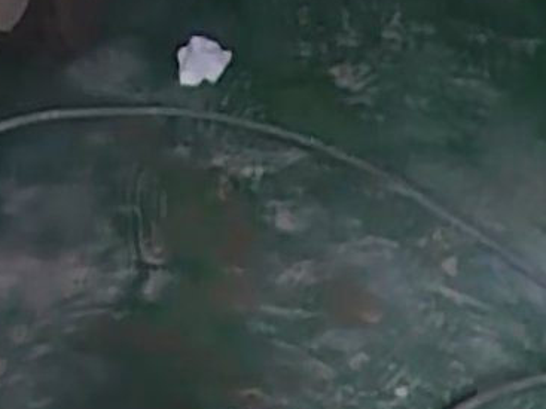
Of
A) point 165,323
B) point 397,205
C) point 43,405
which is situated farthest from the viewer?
point 397,205

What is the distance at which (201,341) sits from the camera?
1.396 meters

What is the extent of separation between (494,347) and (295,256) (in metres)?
0.334

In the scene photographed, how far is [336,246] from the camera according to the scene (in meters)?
1.586

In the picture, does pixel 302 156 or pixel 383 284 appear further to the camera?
pixel 302 156

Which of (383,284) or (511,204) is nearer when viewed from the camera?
(383,284)

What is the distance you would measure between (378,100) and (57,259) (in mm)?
744

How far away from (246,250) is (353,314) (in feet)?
0.680

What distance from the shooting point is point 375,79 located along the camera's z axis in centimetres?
189.0

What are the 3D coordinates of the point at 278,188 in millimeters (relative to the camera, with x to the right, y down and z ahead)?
(10, -28, 1663)

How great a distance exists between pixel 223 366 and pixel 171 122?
1.872ft

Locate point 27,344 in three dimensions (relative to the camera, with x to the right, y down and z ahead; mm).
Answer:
(-360, 206, 1378)

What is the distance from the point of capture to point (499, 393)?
4.589ft

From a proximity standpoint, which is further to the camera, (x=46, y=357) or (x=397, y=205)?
(x=397, y=205)

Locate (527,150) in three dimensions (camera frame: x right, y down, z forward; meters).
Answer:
(0.446, -0.094, 1.740)

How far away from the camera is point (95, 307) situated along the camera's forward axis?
4.676 feet

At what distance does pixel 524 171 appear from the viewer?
171.9cm

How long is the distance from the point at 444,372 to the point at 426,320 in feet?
0.328

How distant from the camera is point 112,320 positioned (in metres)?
1.415

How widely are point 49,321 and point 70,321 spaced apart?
0.109ft

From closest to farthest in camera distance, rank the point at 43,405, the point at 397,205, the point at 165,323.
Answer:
the point at 43,405 < the point at 165,323 < the point at 397,205

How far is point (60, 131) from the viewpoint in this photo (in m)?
1.648

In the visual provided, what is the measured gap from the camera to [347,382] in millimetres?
1387
